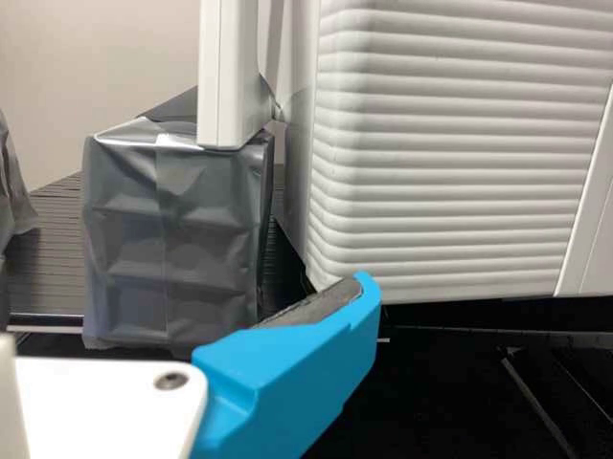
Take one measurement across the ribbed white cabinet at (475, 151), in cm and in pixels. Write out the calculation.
True size ~ 12.6 cm
Endpoints: (312, 151), (592, 151)
Size in the image = 592 - 312 = 280 px
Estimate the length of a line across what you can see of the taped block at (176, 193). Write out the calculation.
True size ~ 14.6 cm
Endpoints: (171, 347), (180, 95)
Size in the image = sqrt((180 - 171)**2 + (347 - 95)**2) = 252 px
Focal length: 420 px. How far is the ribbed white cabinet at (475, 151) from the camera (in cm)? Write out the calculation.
Distance = focal length * true size / size in the image = 420 * 12.6 / 280 = 18.9 cm
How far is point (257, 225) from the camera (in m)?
0.209
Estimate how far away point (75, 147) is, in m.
0.736
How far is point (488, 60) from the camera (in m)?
0.171
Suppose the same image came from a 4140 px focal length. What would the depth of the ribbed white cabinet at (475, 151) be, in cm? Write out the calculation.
Distance = focal length * true size / size in the image = 4140 * 12.6 / 280 = 186.3 cm
